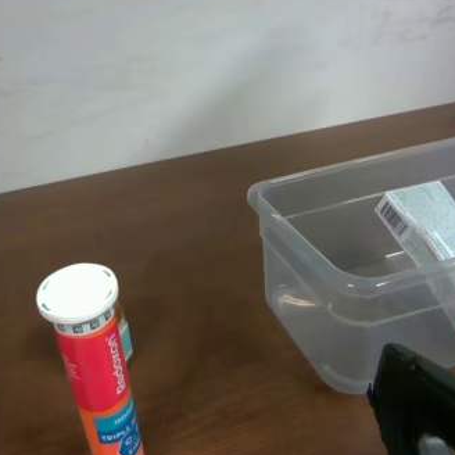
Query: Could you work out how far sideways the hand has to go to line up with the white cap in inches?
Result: 1.3 in left.
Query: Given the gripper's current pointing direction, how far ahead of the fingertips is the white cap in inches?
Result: Around 3.1 in.
